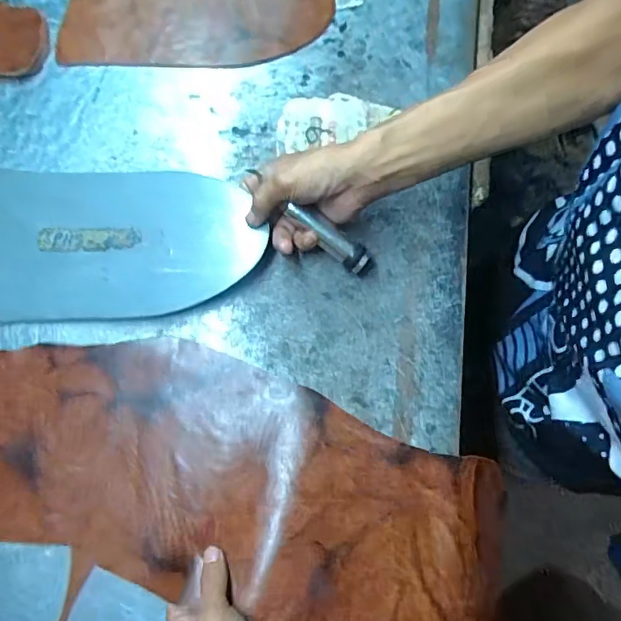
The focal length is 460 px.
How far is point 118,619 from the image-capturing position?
0.38m

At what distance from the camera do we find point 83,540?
39.8 centimetres

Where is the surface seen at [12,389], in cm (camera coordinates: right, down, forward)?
(-28.5, 7.7, 43.4)

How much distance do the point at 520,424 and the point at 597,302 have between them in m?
0.28

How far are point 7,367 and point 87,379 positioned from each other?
0.264ft

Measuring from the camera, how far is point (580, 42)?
33.7 cm

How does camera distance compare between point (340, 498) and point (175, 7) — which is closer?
point (340, 498)

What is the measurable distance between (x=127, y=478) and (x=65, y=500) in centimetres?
5.9

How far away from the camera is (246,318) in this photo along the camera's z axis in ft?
1.49

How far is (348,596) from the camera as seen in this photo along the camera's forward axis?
364 millimetres

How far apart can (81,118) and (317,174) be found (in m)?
0.30

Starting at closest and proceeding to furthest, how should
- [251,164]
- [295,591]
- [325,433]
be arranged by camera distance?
[295,591], [325,433], [251,164]

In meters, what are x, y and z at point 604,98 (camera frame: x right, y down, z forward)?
(0.217, -0.157, 0.354)

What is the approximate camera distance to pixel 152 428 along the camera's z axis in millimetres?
425

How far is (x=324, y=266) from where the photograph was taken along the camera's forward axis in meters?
0.46

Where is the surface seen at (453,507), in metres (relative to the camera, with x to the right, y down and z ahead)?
(0.126, 0.173, 0.398)

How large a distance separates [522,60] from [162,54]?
1.256ft

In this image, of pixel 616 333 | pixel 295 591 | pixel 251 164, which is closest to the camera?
pixel 616 333

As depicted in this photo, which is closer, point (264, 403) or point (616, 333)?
point (616, 333)

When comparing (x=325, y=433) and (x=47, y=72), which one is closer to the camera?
(x=325, y=433)

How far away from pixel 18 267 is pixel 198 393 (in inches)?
8.74

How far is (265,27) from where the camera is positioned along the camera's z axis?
0.54 m

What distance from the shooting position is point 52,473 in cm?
41.6
